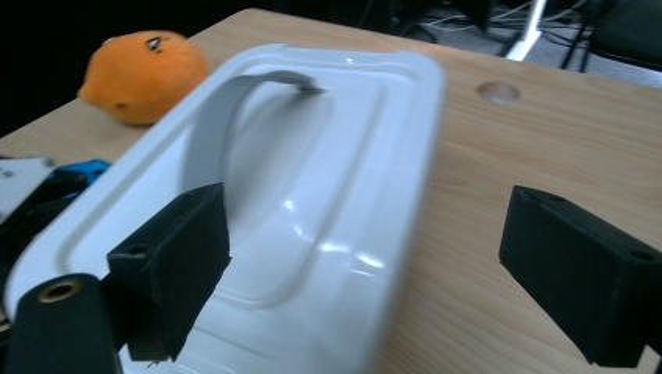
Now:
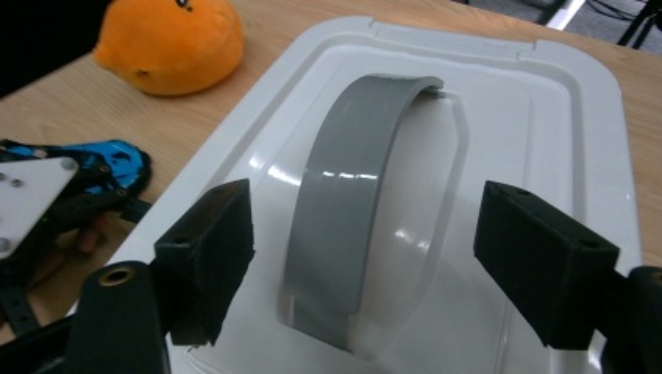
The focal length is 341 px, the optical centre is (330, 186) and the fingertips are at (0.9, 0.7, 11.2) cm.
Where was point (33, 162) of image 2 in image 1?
[20, 160]
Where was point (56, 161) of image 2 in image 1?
[37, 160]
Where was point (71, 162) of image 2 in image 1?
[49, 161]
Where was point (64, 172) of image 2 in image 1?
[43, 169]
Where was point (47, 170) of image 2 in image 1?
[30, 167]
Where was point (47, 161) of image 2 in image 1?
[31, 159]
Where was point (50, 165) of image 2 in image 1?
[32, 163]
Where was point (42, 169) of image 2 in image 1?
[26, 166]
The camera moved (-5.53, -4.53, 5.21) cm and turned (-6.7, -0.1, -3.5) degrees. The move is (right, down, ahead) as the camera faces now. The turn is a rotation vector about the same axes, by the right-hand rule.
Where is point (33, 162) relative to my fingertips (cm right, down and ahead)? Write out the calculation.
Same point in image 1: (20, 160)
Lens distortion: small
Without the rotation = (20, 160) rotated by (6.7, 0.1, 3.5) degrees = (19, 100)
Disparity in y = 100 - 162 = -62 px
Pixels from centre = 100 - 186 = -86 px
Depth = (focal length * move down - pixels from centre * move ahead) / disparity = (341 * (-4.53) - (-86) * 5.21) / (-62) = (-1544.73 - (-448.06)) / (-62) = -1096.67 / (-62) = 17.7 cm
Right of the camera: about -15.6 cm
Down from the camera: about -1.2 cm
Offset = (right, down, depth) - fingertips = (-15.6, -1.2, 17.7) - (0.9, 0.7, 11.2) = (-16.5, -1.9, 6.5) cm
Would the fingertips close on that exact spot? no
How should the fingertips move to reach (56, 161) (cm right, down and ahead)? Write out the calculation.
Same point in image 1: (37, 160)
Lens distortion: small
Without the rotation = (37, 160) rotated by (6.7, 0.1, 3.5) degrees = (36, 101)
Disparity in y = 101 - 161 = -60 px
Pixels from centre = 101 - 186 = -85 px
Depth = (focal length * move down - pixels from centre * move ahead) / disparity = (341 * (-4.53) - (-85) * 5.21) / (-60) = (-1544.73 - (-442.85)) / (-60) = -1101.88 / (-60) = 18.4 cm
Right of the camera: about -15.0 cm
Down from the camera: about -1.4 cm
Offset = (right, down, depth) - fingertips = (-15.0, -1.4, 18.4) - (0.9, 0.7, 11.2) = (-15.9, -2.1, 7.2) cm
Would the fingertips close on that exact spot? no
